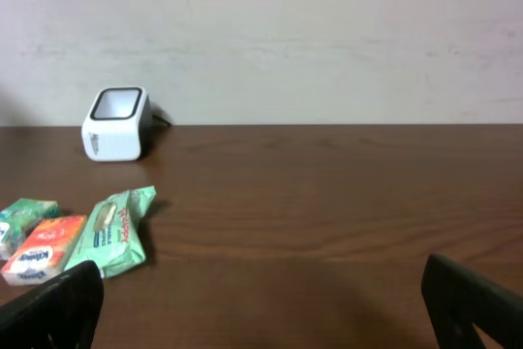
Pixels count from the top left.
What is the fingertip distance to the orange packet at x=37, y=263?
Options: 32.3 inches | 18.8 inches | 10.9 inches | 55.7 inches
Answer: 10.9 inches
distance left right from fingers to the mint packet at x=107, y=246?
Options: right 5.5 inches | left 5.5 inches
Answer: left 5.5 inches
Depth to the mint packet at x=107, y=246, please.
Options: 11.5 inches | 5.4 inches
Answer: 11.5 inches
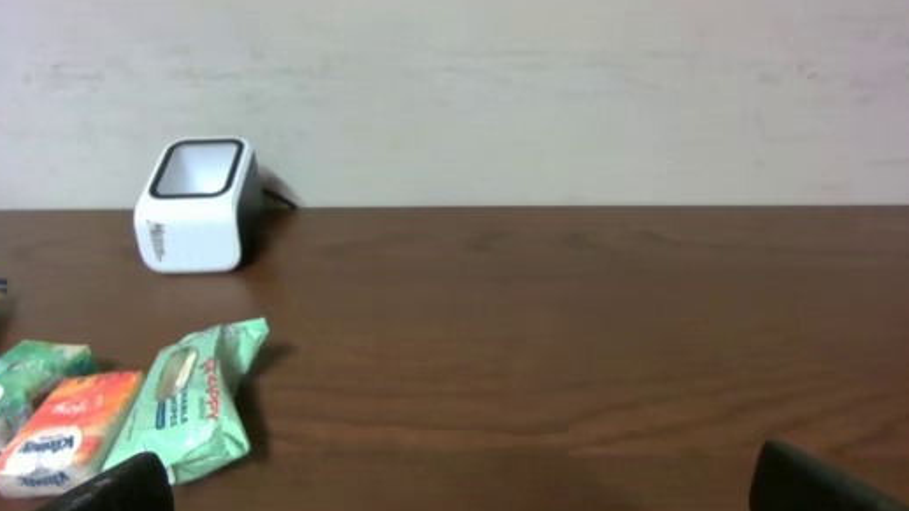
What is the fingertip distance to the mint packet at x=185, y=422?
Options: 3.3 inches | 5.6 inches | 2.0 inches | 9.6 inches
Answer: 9.6 inches
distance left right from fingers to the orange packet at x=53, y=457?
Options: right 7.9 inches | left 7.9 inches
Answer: left 7.9 inches
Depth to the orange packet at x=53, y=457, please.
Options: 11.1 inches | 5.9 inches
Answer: 11.1 inches
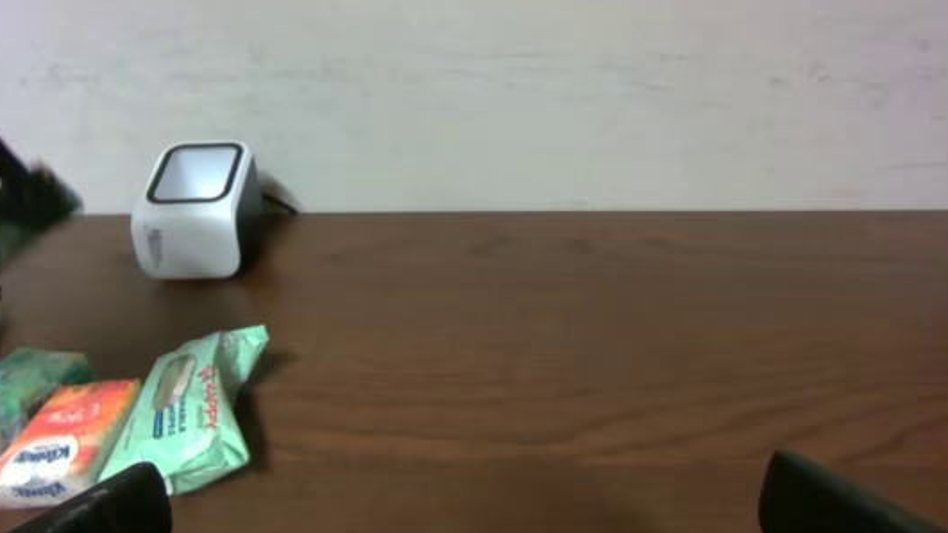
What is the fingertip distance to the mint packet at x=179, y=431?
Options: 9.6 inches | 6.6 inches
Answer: 9.6 inches
